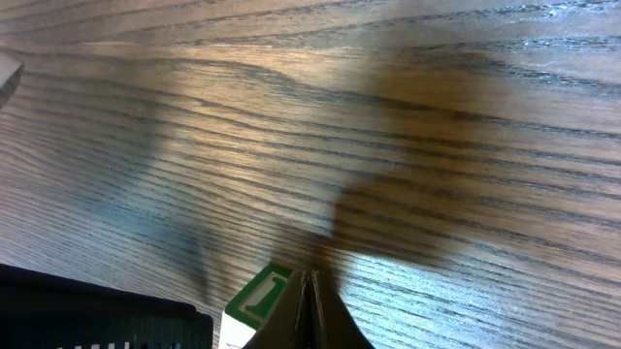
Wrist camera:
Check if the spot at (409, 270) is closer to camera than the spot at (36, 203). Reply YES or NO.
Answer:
YES
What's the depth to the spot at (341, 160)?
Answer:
4.0 inches
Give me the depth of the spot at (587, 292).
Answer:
3.2 inches
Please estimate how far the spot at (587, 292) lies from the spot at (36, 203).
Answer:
9.9 inches
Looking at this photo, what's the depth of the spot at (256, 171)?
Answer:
4.5 inches
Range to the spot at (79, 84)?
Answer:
5.5 inches
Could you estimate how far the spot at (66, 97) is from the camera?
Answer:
5.8 inches
